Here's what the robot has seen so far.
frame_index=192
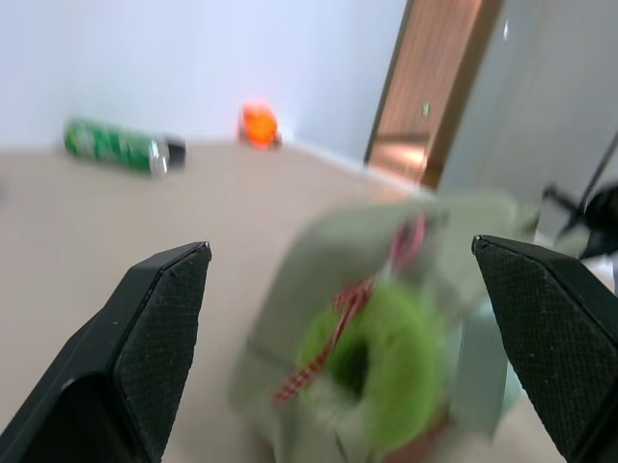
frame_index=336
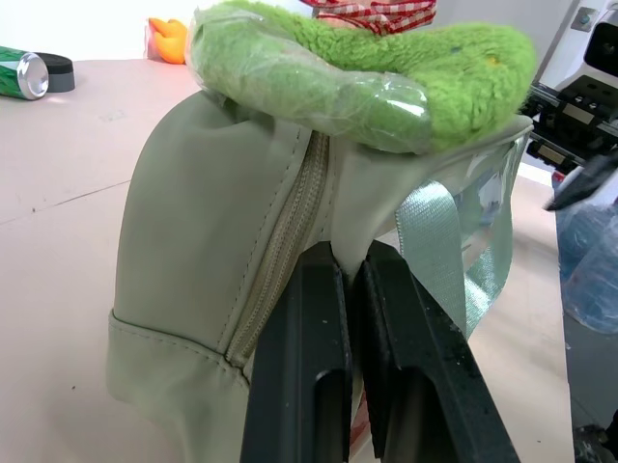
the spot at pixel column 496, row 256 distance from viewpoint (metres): 0.195
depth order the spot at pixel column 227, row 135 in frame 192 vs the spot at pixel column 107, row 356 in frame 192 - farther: spot at pixel column 227, row 135 in frame 192
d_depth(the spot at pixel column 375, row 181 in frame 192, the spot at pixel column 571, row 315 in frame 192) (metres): 0.753
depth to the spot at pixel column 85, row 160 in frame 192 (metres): 0.564
